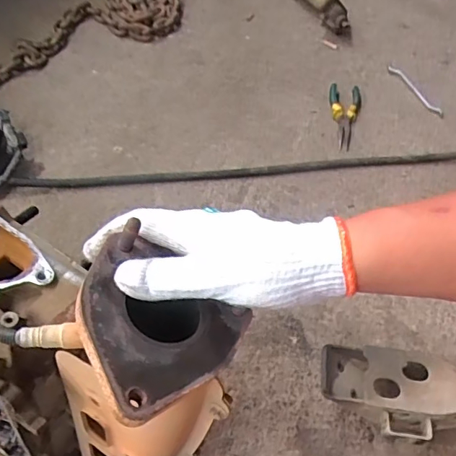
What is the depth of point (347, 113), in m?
1.045
